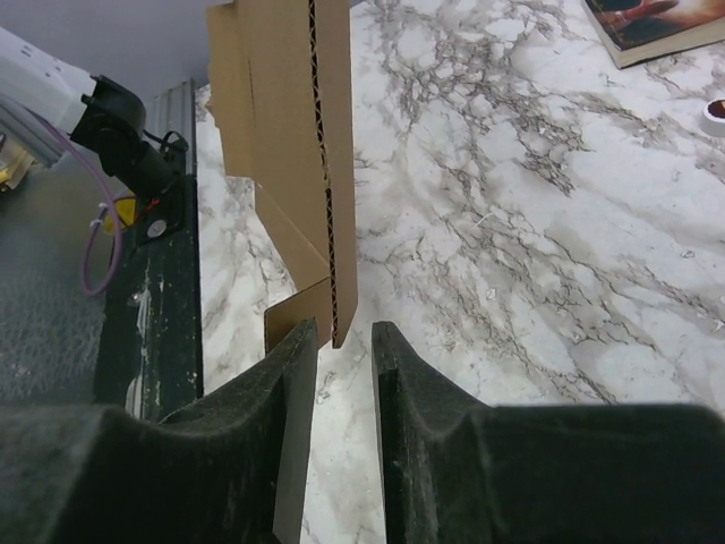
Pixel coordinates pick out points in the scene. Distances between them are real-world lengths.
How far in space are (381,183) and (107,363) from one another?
1.167 ft

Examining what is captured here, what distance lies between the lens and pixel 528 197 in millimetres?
407

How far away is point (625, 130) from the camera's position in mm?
409

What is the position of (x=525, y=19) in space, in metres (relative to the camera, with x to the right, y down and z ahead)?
(0.202, -0.320, 0.556)

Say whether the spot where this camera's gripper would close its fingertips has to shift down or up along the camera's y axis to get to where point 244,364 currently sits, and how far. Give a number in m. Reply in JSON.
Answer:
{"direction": "down", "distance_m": 0.066}

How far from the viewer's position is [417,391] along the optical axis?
0.09 m

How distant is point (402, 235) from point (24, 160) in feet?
2.64

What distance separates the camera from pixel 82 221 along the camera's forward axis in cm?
66.5

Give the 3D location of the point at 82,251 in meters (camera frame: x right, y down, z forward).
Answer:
(-0.396, -0.032, 0.619)

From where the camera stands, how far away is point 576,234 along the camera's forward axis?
370mm

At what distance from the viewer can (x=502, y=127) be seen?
466 millimetres

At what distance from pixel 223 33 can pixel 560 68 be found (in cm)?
36.1

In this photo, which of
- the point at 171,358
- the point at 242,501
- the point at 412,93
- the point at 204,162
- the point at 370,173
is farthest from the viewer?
the point at 204,162

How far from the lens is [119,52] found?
74.6 centimetres

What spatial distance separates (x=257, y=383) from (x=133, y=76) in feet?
2.88

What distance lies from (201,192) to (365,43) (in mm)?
328

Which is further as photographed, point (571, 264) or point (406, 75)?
point (406, 75)

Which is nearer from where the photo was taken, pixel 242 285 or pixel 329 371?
pixel 329 371

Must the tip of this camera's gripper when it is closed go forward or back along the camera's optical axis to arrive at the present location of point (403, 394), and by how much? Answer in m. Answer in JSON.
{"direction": "back", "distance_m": 0.064}

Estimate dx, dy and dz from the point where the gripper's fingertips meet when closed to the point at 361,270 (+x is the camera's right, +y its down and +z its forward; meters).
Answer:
(0.004, -0.022, 0.279)

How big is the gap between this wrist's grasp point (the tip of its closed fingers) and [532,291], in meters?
0.25

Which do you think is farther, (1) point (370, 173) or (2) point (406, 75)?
(2) point (406, 75)

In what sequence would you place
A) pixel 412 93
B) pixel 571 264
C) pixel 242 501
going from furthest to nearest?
pixel 412 93 → pixel 571 264 → pixel 242 501

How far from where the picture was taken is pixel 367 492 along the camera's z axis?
317 mm

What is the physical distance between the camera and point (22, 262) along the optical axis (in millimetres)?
664

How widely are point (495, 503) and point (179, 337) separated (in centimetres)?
48.2

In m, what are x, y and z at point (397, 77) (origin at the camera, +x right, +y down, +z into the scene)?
(0.043, -0.258, 0.583)
